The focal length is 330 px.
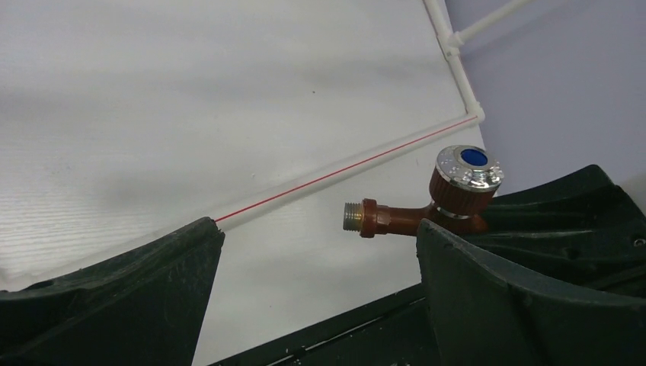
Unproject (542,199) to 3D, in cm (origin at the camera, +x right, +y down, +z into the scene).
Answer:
(15.4, 0.9, 23.6)

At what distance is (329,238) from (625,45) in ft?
2.356

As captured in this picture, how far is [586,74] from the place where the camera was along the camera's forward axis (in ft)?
2.311

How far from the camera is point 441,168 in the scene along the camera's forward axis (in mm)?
191

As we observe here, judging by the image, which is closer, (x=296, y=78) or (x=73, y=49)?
(x=73, y=49)

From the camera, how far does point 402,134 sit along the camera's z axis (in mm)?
625

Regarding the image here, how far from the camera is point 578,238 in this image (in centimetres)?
20.5

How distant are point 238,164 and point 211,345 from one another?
0.665 feet

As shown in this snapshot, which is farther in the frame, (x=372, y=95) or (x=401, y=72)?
(x=401, y=72)

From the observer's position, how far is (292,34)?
0.508 meters

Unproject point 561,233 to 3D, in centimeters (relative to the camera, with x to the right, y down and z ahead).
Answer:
(15.1, 3.0, 21.2)

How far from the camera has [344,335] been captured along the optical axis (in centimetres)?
44.4

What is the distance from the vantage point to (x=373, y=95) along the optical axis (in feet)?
1.962

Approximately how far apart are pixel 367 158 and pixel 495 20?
0.470 metres

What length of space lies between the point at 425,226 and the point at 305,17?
501 millimetres

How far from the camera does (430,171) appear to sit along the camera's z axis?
65.4 centimetres

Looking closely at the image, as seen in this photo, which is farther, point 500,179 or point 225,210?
point 225,210

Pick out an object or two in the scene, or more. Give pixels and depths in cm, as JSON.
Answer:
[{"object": "faucet", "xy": [463, 189], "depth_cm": 18.5}]
